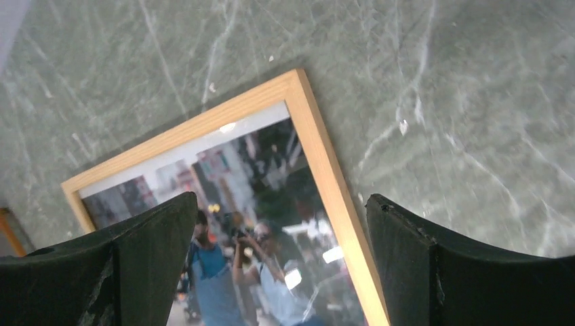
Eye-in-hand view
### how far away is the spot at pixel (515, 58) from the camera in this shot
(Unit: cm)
~20.0cm

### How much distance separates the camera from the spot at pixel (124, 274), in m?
~0.085m

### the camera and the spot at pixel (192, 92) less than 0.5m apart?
Yep

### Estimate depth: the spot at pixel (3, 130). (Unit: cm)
~52.1cm

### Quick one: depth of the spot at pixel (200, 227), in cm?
~36.4cm

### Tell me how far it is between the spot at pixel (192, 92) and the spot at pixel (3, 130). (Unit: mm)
~454mm

